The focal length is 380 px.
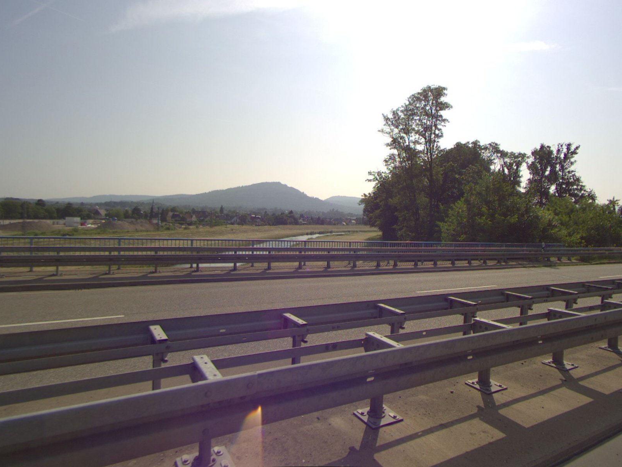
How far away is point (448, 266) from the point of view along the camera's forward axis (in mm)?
18233

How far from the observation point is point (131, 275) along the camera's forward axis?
11.6 m

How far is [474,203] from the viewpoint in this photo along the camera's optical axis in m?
28.6

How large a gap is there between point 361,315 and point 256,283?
750cm

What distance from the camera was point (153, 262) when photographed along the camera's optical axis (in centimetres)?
1251

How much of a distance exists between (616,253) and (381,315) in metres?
33.7

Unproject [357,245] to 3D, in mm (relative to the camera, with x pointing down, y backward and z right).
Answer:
(505, -16555, 2023)

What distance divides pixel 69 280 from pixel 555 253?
27.0m

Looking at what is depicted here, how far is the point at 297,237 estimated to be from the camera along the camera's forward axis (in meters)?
16.0

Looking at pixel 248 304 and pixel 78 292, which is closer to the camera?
pixel 248 304

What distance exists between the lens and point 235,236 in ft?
48.1

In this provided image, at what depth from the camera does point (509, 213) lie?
27348 millimetres

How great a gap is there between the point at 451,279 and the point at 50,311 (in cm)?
1215

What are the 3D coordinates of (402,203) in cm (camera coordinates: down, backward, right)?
(-475, -6336, 1521)

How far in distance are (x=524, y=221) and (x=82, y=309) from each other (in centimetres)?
2621

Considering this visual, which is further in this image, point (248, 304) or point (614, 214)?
point (614, 214)

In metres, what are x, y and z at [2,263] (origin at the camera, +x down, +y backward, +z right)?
(0.77, -10.42, -8.25)

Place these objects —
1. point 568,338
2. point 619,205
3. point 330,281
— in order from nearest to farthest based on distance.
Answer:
point 568,338 < point 330,281 < point 619,205

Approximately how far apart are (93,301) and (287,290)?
4.63m

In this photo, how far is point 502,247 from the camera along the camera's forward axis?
22.1 meters

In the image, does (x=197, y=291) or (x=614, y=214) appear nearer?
(x=197, y=291)

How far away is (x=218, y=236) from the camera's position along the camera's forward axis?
14.3 metres

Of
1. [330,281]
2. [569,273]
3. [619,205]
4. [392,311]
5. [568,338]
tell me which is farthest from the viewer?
[619,205]
